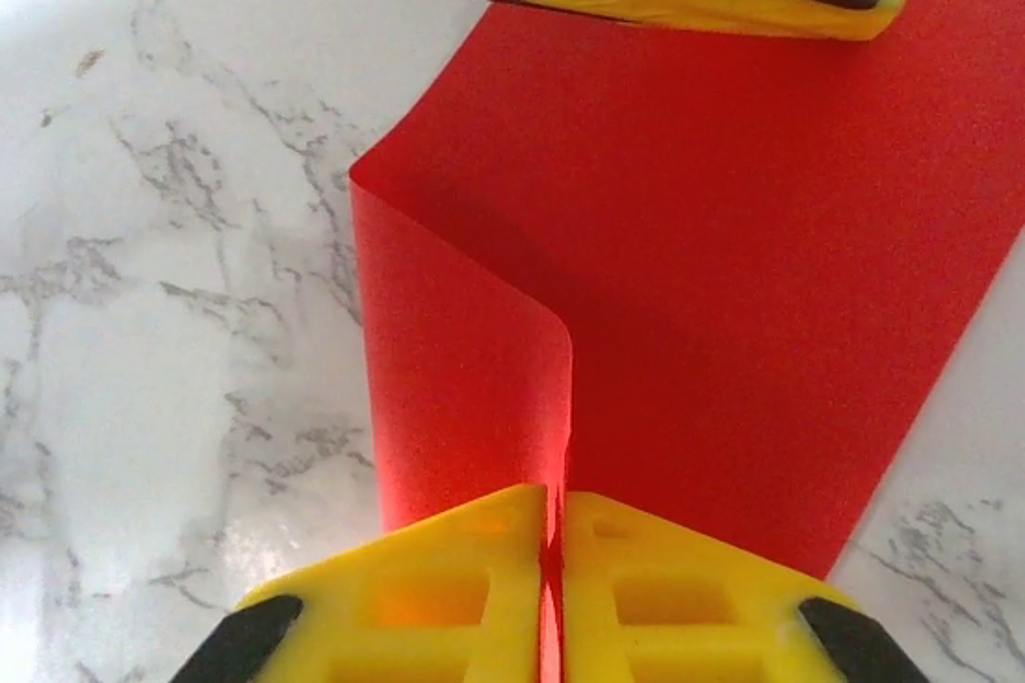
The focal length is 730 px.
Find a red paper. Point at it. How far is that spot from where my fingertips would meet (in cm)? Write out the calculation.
Where the fingertips would meet: pixel (553, 525), depth ≈ 9.3 cm
Red paper: pixel (762, 229), depth ≈ 11.2 cm
Ahead = object depth − fingertip depth = 11.2 − 9.3 = 1.9 cm
Right of the fingertips ≈ 3.2 cm
Down from the fingertips ≈ -3.8 cm
Distance = √(ahead² + right² + down²) = √(1.9² + 3.2² + (-3.8)²) = 5.3 cm
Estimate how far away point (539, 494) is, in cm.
8.6
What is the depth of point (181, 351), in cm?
13.5
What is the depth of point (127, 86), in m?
0.161
